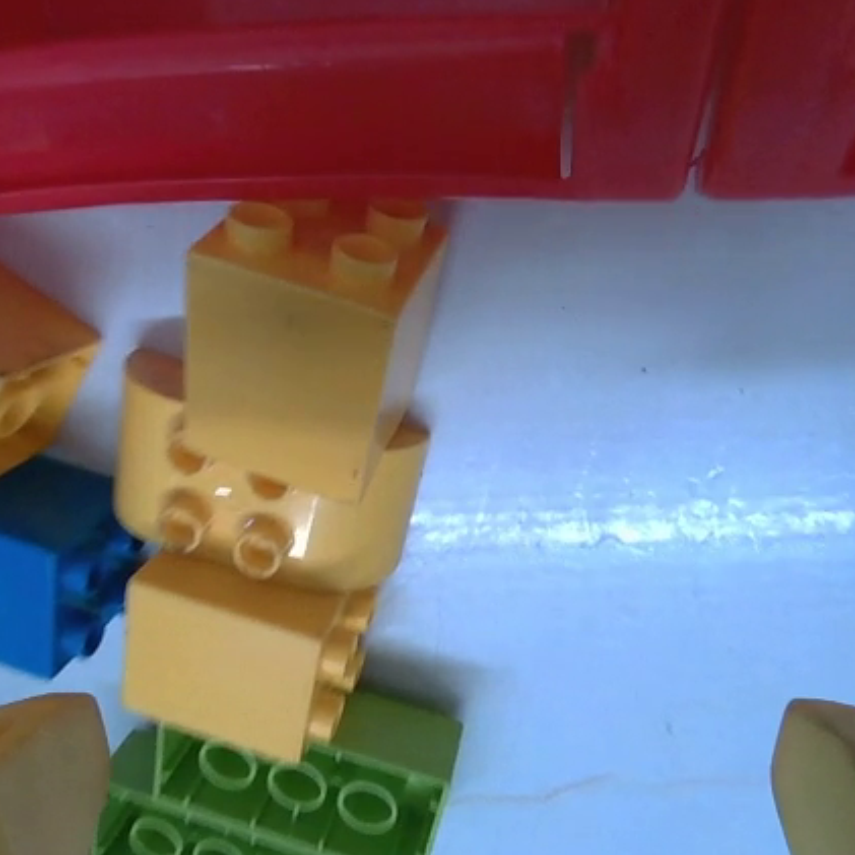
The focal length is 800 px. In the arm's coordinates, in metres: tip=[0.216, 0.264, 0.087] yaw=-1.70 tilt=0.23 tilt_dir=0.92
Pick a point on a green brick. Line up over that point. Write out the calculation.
Green brick: at (364, 797)
Spot straight below the gripper: (511, 498)
Gap right in the picture: about -0.028 m
Gap up in the picture: about -0.069 m
Picture right, in the arm's axes = (cos(yaw), sin(yaw)) = (cos(-1.70), sin(-1.70)) = (-0.129, -0.992)
Picture up, in the arm's axes = (-sin(yaw), cos(yaw)) = (0.992, -0.129)
Move = gap right * picture right + gap up * picture up = -0.028 * (-0.129, -0.992) + (-0.069) * (0.992, -0.129) = (-0.065, 0.037) m
New position = tip + move = (0.216, 0.264) + (-0.065, 0.037) = (0.151, 0.301) m
Length of the move = sqrt((-0.065)^2 + 0.037^2) = 0.075 m
Lined up before the move (within 0.02 m)? 0.075 >= 0.02, so no
